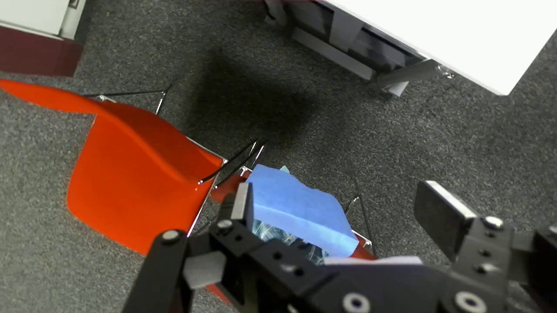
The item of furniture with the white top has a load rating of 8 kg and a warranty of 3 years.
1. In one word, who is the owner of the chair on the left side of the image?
Unknown
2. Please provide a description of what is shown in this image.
The image shows a downward view of a dark grey carpeted floor with a curved orange-red chair, a blue item resting on another seat, part of a white tabletop, and a black gripper at the lower edge.
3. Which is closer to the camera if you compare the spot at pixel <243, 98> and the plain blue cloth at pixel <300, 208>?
The plain blue cloth at pixel <300, 208>.
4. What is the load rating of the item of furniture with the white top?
Its load rating is 8 kg.
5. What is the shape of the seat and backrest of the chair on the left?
They form a curved shell with rounded corners.
